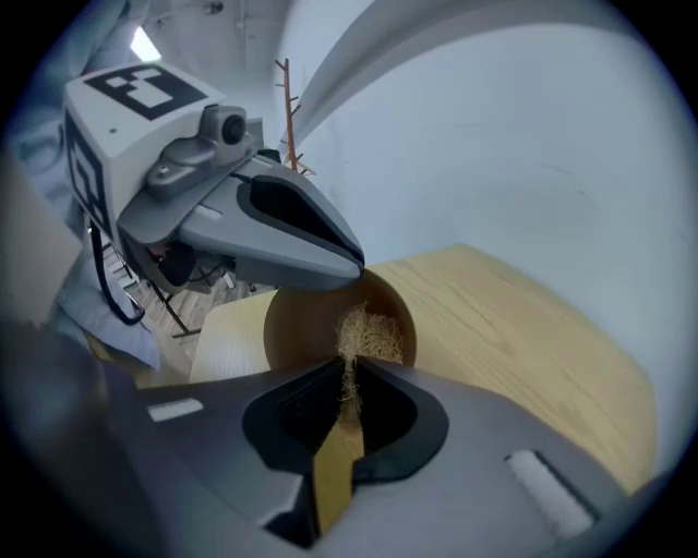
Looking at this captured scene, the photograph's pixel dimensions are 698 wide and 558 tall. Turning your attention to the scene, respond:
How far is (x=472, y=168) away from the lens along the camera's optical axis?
1.008 ft

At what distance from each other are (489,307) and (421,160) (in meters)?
0.462

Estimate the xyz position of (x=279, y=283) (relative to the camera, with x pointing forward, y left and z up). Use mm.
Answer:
(93, 42, -5)

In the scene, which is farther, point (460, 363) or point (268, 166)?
point (460, 363)

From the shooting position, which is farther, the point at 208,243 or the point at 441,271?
the point at 441,271

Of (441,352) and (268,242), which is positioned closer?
(268,242)

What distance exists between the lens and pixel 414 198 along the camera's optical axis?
0.508 m

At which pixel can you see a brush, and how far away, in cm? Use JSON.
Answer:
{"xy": [366, 332], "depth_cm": 12.3}

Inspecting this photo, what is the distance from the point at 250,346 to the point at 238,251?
0.155 meters

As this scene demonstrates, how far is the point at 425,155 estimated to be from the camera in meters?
0.406

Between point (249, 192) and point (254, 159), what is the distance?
37 mm

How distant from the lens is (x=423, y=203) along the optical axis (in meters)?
0.483

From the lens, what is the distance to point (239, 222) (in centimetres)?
7.2

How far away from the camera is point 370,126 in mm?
552

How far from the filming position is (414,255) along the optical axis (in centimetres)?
35.3

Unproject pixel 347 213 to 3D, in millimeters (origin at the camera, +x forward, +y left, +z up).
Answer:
(993, 25, 392)

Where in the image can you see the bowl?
[300, 322]

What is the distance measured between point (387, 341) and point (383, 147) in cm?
69.9

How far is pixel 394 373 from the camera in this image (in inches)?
3.13
